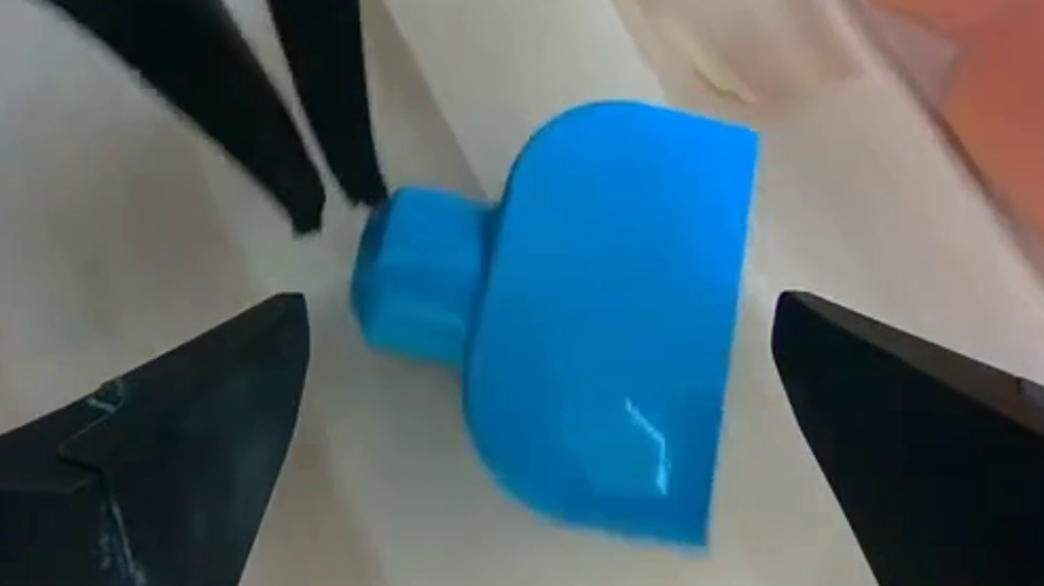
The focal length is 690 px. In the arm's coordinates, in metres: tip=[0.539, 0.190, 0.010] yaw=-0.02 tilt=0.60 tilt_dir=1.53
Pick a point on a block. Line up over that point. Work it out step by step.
Block: pixel (615, 343)
Going straight down, the gripper lands at: (559, 326)
Gap right in the image: about 0.005 m
Gap up in the image: about -0.004 m
Image right, in the arm's axes = (cos(yaw), sin(yaw)) = (cos(-0.02), sin(-0.02)) = (1.000, -0.020)
Image up, in the arm's axes = (-sin(yaw), cos(yaw)) = (0.020, 1.000)
Move = gap right * image right + gap up * image up = 0.005 * (1.000, -0.020) + (-0.004) * (0.020, 1.000) = (0.005, -0.004) m
New position = tip + move = (0.539, 0.190) + (0.005, -0.004) = (0.544, 0.186) m
Length of the move = sqrt(0.005^2 + (-0.004)^2) = 0.006 m
Lined up to begin with (within 0.02 m)? 0.006 < 0.02, so yes
